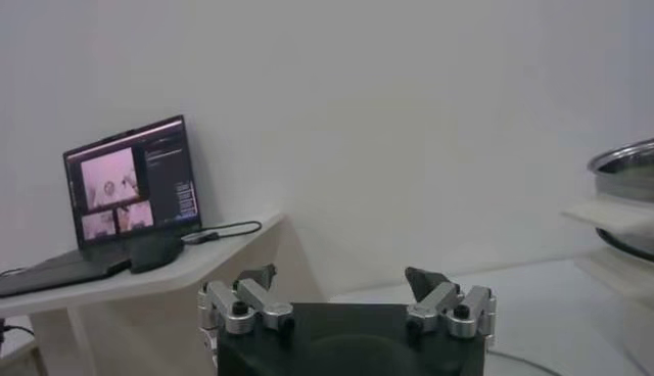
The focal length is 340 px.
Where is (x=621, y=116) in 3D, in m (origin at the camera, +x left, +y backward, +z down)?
(-0.503, -0.571, -0.124)

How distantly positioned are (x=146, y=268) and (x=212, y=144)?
36.5cm

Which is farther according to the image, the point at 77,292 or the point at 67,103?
the point at 67,103

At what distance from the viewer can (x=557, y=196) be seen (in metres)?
0.612

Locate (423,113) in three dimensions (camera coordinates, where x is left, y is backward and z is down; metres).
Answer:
(-0.182, -0.645, -0.145)

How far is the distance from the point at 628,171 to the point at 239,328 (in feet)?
1.496

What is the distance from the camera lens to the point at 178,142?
2.436 feet

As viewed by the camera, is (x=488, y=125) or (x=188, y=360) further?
(x=188, y=360)

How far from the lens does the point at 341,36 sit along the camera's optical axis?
0.659 meters

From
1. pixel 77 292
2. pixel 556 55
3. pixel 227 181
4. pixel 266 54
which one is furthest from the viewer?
pixel 227 181

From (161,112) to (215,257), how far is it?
47.4 centimetres

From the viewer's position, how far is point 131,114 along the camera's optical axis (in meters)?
0.797

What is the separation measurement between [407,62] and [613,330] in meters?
0.516

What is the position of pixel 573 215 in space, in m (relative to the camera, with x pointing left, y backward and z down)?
(-0.239, -0.325, 0.025)

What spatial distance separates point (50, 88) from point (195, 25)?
0.436 metres

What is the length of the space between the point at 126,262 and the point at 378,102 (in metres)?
0.519

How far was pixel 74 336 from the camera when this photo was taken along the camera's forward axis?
0.778 metres

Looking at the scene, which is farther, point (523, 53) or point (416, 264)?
point (416, 264)

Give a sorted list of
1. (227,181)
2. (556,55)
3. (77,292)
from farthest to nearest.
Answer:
(227,181) > (556,55) > (77,292)

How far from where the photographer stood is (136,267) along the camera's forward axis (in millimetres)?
460

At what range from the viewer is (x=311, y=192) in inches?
28.33

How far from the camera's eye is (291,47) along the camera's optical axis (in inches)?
27.00

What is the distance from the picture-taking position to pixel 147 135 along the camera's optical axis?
763 millimetres
